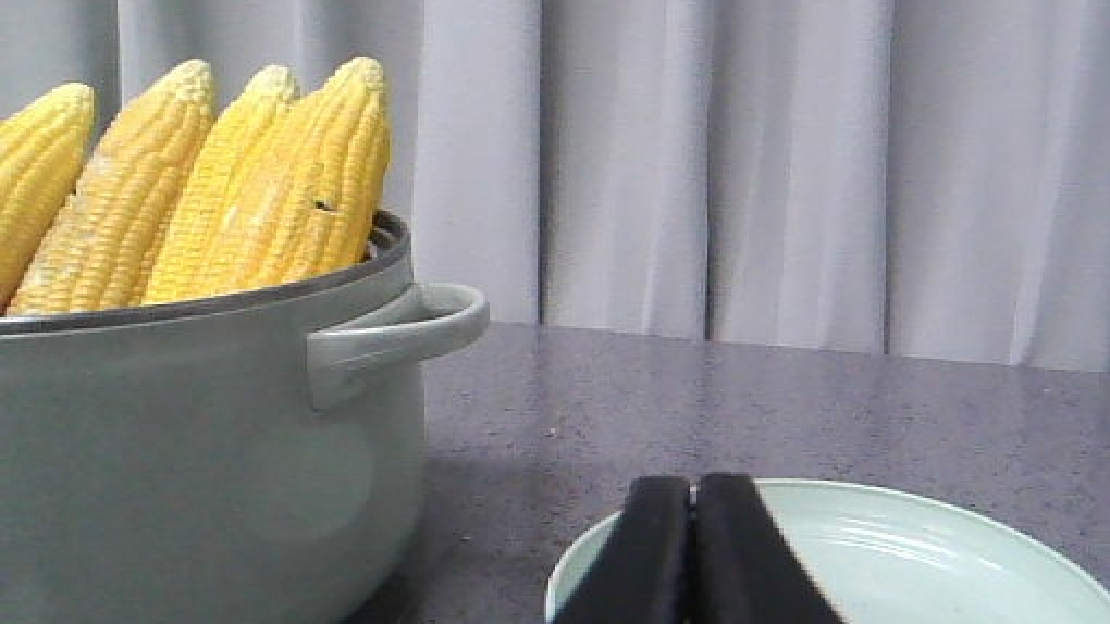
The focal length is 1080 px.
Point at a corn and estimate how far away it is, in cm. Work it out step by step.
Pixel: (94, 259)
Edges: (82, 175), (169, 219)
Apparent size = sqrt((169 - 82)**2 + (219 - 175)**2) = 97 px
True size ~ 3.8 cm
Distance = focal length * true size / apparent size = 1080 * 3.8 / 97 = 42.3 cm
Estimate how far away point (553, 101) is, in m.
0.756
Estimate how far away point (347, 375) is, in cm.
32.4
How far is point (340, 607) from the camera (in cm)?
35.1
